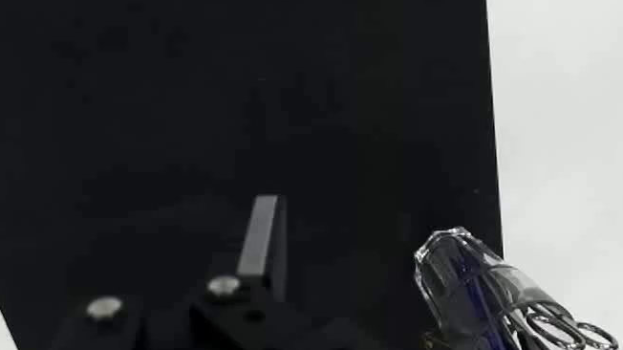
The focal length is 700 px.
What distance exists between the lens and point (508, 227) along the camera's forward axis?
557mm

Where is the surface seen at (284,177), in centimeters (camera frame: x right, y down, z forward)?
(-1.9, 0.1, 49.1)

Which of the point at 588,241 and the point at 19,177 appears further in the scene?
the point at 588,241

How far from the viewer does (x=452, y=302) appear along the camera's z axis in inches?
19.28

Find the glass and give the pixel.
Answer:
(450, 268)

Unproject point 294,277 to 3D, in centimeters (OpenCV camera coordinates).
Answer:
(-1.2, 7.7, 52.5)

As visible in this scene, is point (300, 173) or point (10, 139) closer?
point (10, 139)

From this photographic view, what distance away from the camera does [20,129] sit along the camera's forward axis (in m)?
0.439

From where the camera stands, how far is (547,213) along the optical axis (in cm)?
56.0

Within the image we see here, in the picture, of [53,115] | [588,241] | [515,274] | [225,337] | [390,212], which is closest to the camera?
[225,337]

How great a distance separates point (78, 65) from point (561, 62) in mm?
338

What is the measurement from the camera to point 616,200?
1.868 ft

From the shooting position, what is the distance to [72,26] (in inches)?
16.52

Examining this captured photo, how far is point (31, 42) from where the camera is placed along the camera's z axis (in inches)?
16.49

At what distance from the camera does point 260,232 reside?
0.137m

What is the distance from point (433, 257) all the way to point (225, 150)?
0.180 m

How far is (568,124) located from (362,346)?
18.89 inches

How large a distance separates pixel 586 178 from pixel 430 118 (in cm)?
15.4
